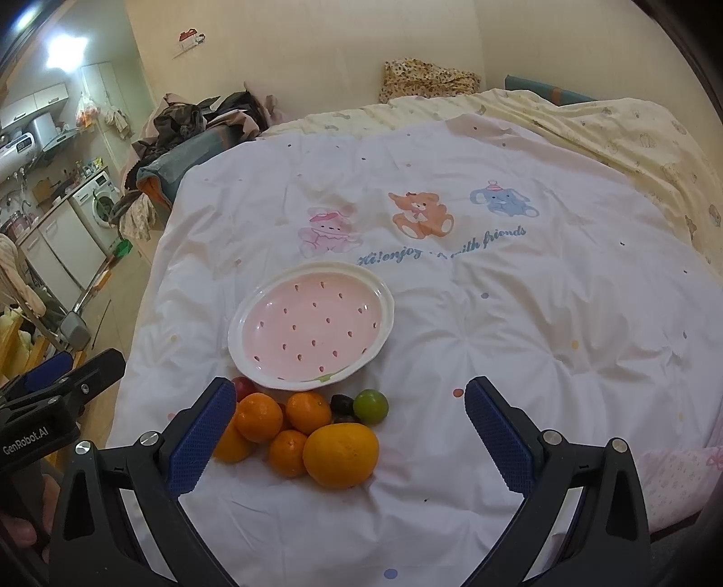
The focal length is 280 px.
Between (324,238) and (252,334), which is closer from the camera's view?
(252,334)

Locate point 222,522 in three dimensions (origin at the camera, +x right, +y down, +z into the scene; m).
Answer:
(-0.114, 0.197, 0.169)

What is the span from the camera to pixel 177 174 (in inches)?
20.44

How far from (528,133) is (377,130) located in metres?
0.513

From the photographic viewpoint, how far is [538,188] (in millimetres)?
426

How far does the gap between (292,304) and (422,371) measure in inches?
7.77

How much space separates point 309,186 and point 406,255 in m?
0.315

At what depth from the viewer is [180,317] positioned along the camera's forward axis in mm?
360

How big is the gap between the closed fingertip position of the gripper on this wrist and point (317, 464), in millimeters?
107

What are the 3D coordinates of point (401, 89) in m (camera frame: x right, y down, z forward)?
(0.290, -1.217, 1.247)

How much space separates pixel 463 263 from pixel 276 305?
261 mm

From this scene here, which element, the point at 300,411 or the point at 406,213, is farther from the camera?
the point at 406,213

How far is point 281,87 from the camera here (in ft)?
3.866

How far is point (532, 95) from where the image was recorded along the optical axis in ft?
2.416

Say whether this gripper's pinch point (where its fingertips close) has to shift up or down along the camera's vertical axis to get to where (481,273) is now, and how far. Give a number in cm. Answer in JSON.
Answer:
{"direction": "up", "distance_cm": 7.2}

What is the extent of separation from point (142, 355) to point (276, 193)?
0.435 metres

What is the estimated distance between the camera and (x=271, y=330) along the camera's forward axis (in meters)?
0.344

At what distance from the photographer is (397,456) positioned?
205 mm

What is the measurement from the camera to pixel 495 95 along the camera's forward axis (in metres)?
0.865

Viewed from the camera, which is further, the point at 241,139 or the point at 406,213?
the point at 241,139

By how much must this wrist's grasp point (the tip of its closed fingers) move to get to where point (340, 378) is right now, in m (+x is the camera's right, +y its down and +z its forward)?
(-0.011, 0.036, 0.123)

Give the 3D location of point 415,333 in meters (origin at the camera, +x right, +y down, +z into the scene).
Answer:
(0.070, 0.036, 0.298)

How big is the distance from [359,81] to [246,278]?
1.507 meters

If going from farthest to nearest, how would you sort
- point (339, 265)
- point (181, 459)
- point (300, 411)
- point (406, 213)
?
point (406, 213) → point (339, 265) → point (300, 411) → point (181, 459)

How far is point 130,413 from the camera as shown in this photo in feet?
0.819

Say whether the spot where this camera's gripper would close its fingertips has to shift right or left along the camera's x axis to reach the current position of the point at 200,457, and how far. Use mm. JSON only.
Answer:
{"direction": "left", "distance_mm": 52}

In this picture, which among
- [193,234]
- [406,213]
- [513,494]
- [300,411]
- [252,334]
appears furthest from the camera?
[193,234]
